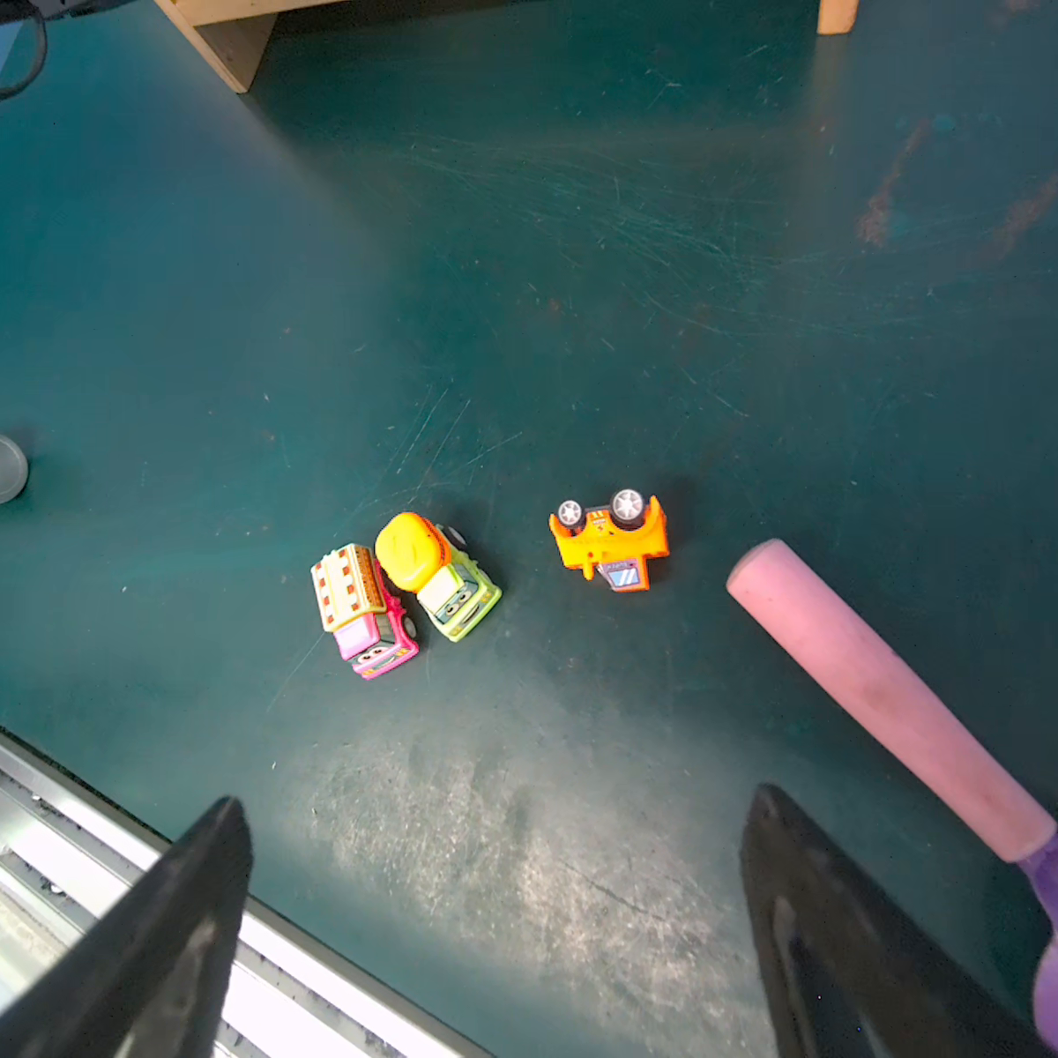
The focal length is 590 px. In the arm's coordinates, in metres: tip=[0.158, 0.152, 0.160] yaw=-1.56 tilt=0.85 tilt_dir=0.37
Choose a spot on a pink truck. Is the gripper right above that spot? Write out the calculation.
Pink truck: at (362, 609)
Going straight down, the gripper lands at: (624, 744)
Error right in the picture ≈ -0.100 m
Error up in the picture ≈ 0.051 m
Picture right, in the arm's axes = (cos(yaw), sin(yaw)) = (cos(-1.56), sin(-1.56)) = (0.011, -1.000)
Picture up, in the arm's axes = (-sin(yaw), cos(yaw)) = (1.000, 0.011)
Move = error right × picture right + error up × picture up = -0.100 × (0.011, -1.000) + 0.051 × (1.000, 0.011) = (0.050, 0.101) m
New position = tip + move = (0.158, 0.152) + (0.050, 0.101) = (0.208, 0.253) m
Length of the move = √(0.050² + 0.101²) = 0.113 m
Lined up (within 0.02 m)? 0.113 ≥ 0.02, so no
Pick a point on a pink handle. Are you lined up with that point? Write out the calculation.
Pink handle: at (893, 697)
Going straight down, the gripper lands at: (624, 744)
Error right in the picture ≈ 0.087 m
Error up in the picture ≈ 0.016 m
Picture right, in the arm's axes = (cos(yaw), sin(yaw)) = (cos(-1.56), sin(-1.56)) = (0.011, -1.000)
Picture up, in the arm's axes = (-sin(yaw), cos(yaw)) = (1.000, 0.011)
Move = error right × picture right + error up × picture up = 0.087 × (0.011, -1.000) + 0.016 × (1.000, 0.011) = (0.017, -0.087) m
New position = tip + move = (0.158, 0.152) + (0.017, -0.087) = (0.175, 0.065) m
Length of the move = √(0.017² + (-0.087)²) = 0.089 m
Lined up (within 0.02 m)? 0.089 ≥ 0.02, so no
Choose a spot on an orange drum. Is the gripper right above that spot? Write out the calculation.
Orange drum: at (435, 571)
Going straight down, the gripper lands at: (624, 744)
Error right in the picture ≈ -0.067 m
Error up in the picture ≈ 0.064 m
Picture right, in the arm's axes = (cos(yaw), sin(yaw)) = (cos(-1.56), sin(-1.56)) = (0.011, -1.000)
Picture up, in the arm's axes = (-sin(yaw), cos(yaw)) = (1.000, 0.011)
Move = error right × picture right + error up × picture up = -0.067 × (0.011, -1.000) + 0.064 × (1.000, 0.011) = (0.063, 0.068) m
New position = tip + move = (0.158, 0.152) + (0.063, 0.068) = (0.221, 0.220) m
Length of the move = √(0.063² + 0.068²) = 0.093 m
Lined up (within 0.02 m)? 0.093 ≥ 0.02, so no
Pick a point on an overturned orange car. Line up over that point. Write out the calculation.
Overturned orange car: at (609, 540)
Going straight down, the gripper lands at: (624, 744)
Error right in the picture ≈ 0.005 m (measured in the arm's xy plane; from this camera angle, the point appears left of the landing spot)
Error up in the picture ≈ 0.070 m
Picture right, in the arm's axes = (cos(yaw), sin(yaw)) = (cos(-1.56), sin(-1.56)) = (0.011, -1.000)
Picture up, in the arm's axes = (-sin(yaw), cos(yaw)) = (1.000, 0.011)
Move = error right × picture right + error up × picture up = 0.005 × (0.011, -1.000) + 0.070 × (1.000, 0.011) = (0.070, -0.004) m
New position = tip + move = (0.158, 0.152) + (0.070, -0.004) = (0.228, 0.148) m
Length of the move = √(0.070² + (-0.004)²) = 0.070 m
Lined up to begin with (within 0.02 m)? 0.070 ≥ 0.02, so no
